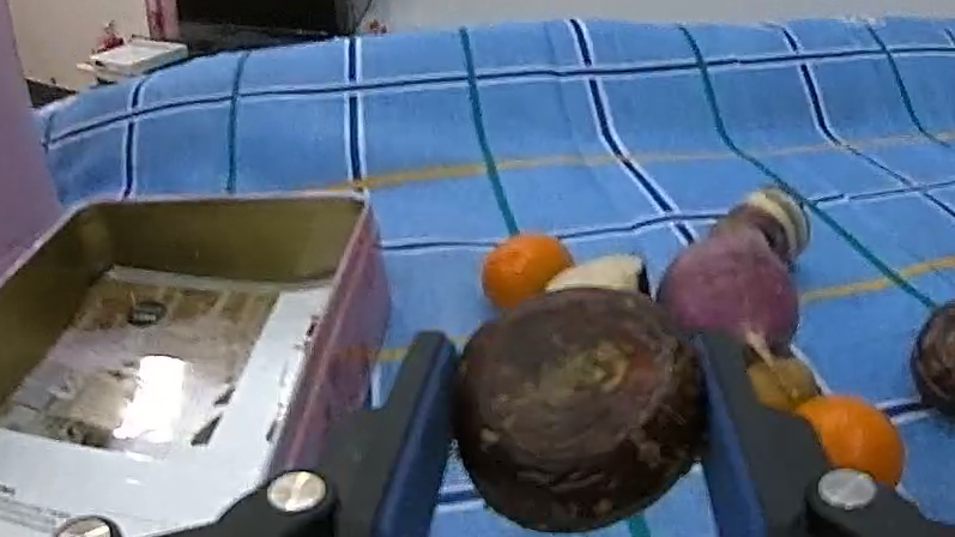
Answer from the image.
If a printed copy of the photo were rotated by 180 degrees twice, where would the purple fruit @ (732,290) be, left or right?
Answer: Right
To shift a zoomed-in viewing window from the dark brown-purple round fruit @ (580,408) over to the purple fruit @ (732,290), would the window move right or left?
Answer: Right
